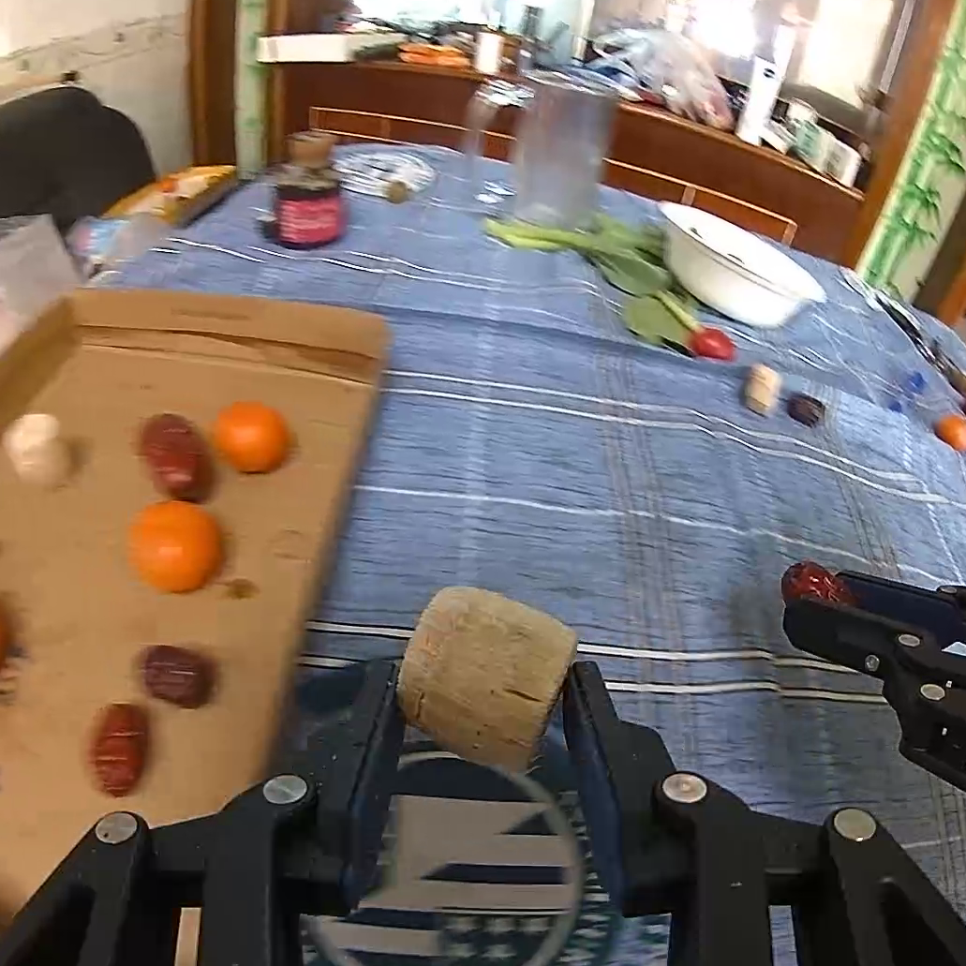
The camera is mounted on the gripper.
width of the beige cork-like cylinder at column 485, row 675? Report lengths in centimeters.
2.9 cm
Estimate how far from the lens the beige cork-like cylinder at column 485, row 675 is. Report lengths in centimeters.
9.9 cm
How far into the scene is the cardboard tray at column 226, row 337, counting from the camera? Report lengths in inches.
10.8 in
